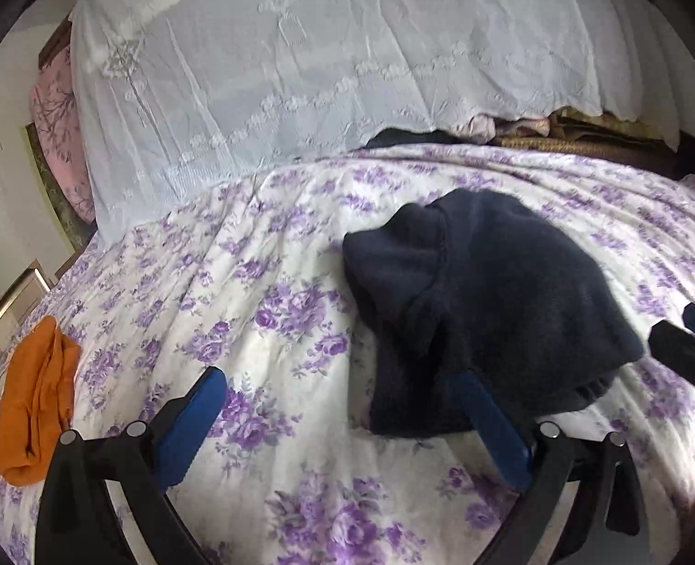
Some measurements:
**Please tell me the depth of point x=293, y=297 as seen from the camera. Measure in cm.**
22.4 cm or so.

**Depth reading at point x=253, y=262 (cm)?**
I'd say 29.3 cm.

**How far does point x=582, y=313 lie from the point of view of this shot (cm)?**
Depth: 11.5 cm.

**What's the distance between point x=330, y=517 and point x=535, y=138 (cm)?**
approx 74.9 cm

